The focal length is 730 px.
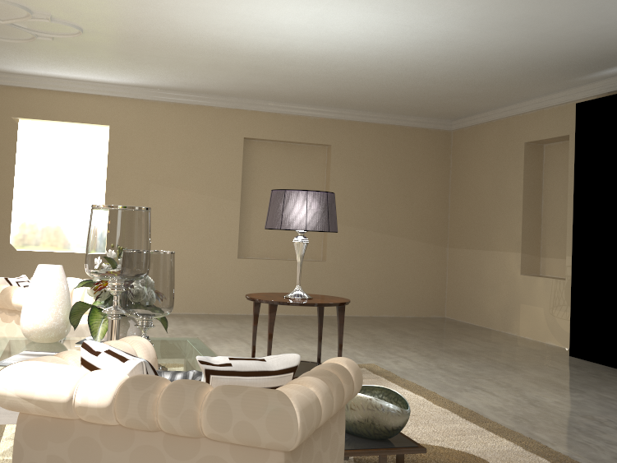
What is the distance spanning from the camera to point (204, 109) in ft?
25.7

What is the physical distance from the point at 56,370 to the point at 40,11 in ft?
12.5

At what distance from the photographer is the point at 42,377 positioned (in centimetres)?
186

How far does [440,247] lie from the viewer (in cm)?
875

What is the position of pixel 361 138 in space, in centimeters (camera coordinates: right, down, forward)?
(61, -108, 842)

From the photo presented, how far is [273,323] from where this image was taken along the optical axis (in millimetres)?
4433

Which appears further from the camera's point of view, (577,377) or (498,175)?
(498,175)

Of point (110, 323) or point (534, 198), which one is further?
point (534, 198)

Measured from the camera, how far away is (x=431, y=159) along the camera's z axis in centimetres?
870

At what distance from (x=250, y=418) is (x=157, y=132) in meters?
6.37

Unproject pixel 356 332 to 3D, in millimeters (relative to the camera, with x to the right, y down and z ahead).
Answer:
(453, 959, 7006)

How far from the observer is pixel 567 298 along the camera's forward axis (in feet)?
21.9

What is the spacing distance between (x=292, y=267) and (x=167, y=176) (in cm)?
172

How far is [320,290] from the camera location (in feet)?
27.2

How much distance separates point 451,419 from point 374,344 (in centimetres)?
254

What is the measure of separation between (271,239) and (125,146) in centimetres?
192

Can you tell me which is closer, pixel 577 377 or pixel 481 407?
pixel 481 407

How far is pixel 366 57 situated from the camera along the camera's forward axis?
5.86m

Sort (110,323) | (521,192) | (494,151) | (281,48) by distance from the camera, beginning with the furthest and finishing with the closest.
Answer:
(494,151) > (521,192) > (281,48) > (110,323)

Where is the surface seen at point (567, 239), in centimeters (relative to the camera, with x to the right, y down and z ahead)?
(236, 7, 669)

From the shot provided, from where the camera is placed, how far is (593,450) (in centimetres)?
340

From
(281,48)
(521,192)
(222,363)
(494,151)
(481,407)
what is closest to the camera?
(222,363)

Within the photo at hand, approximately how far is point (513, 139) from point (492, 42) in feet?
8.21
